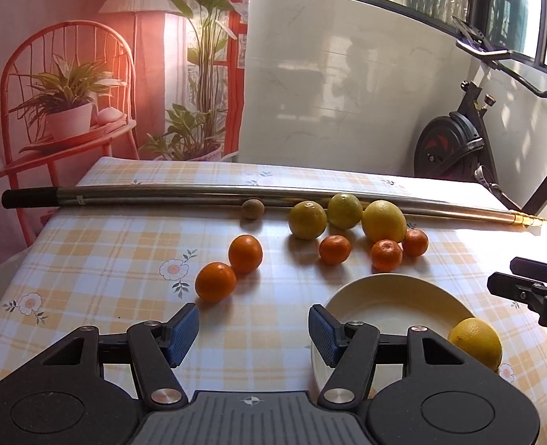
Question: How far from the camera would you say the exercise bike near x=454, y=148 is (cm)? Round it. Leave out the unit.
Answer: 115

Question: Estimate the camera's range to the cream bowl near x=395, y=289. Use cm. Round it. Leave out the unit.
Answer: 28

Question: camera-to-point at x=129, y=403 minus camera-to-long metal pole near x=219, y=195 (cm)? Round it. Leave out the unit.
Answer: -33

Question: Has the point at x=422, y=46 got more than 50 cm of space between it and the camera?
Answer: Yes.

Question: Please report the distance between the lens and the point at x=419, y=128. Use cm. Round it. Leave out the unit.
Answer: 149

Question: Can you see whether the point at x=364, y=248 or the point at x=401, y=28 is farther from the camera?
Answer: point at x=401, y=28

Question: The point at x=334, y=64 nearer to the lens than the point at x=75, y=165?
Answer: No.

